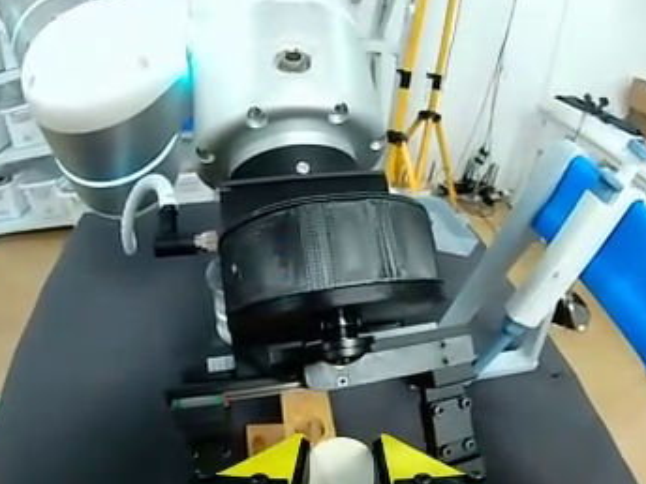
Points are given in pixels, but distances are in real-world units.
dist the spot at (415, 436) to the spot at (44, 173)	2.269 m
spatial distance the spot at (581, 190) to the spot at (102, 263)	0.587 m
measured depth of the spot at (528, 368)	0.402 m
depth of the spot at (44, 173)	1.787 m
